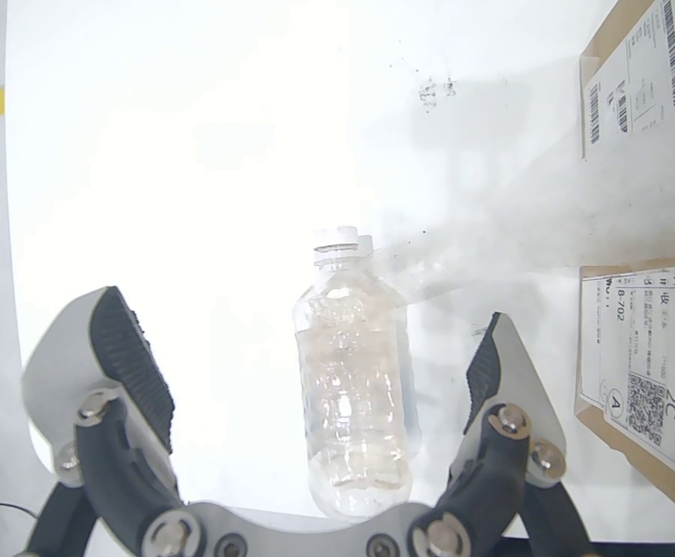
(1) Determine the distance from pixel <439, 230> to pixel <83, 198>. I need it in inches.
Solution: 12.1
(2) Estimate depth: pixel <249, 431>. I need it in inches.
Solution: 11.0
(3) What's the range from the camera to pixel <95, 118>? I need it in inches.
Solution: 12.0
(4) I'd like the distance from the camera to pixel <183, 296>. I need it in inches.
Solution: 11.4
